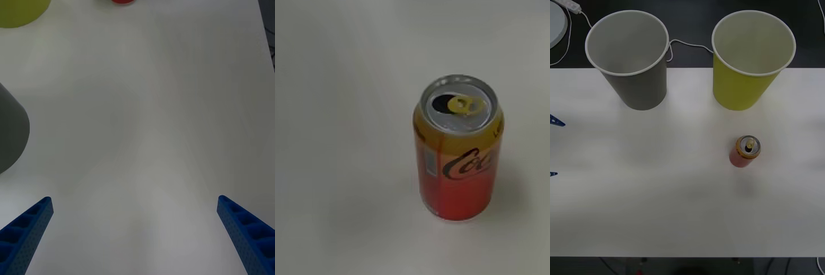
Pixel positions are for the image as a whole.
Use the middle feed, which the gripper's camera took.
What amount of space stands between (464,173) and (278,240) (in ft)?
0.558

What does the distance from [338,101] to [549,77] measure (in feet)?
0.753

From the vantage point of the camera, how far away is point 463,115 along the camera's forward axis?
30.4cm

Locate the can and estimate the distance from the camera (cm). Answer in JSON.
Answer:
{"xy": [457, 148], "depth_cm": 30.0}

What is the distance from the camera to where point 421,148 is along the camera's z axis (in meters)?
0.318

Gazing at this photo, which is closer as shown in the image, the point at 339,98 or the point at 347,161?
the point at 347,161

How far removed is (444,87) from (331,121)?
6.74 inches

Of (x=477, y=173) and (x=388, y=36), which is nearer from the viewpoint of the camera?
(x=477, y=173)

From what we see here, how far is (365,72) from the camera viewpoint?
19.65 inches

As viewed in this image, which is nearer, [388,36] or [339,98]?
[339,98]

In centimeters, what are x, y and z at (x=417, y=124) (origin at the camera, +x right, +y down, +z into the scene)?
(0.4, -0.8, 31.3)

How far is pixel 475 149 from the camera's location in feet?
0.990

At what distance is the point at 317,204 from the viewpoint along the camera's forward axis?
0.396m

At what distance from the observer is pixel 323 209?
0.394 metres

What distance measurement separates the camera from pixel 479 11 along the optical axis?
0.565 meters

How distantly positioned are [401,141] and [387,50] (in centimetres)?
13.0

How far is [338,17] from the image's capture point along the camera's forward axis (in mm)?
553

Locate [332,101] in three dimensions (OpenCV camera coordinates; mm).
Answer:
(-80, -36, 472)
